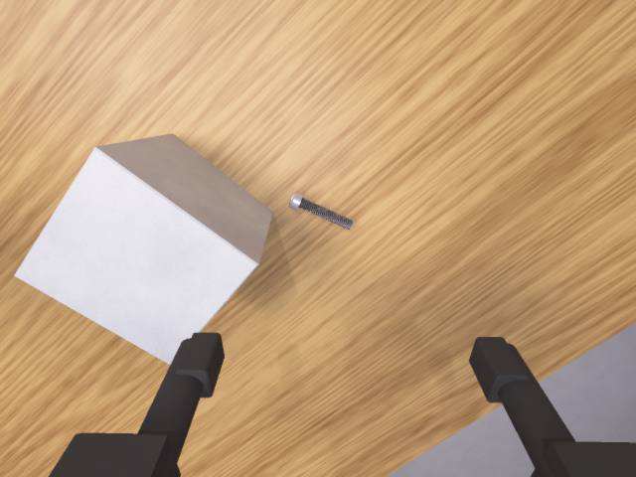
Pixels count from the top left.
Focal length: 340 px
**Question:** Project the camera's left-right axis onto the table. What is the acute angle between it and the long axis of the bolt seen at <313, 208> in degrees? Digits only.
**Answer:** 26

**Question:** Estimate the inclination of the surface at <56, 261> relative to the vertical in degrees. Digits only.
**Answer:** 90

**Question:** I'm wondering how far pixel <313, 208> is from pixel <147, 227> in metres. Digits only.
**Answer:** 0.111

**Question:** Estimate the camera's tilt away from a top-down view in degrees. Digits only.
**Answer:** 21

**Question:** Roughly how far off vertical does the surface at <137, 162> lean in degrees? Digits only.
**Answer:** 0

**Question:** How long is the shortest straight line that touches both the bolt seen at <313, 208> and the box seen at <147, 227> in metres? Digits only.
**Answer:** 0.013

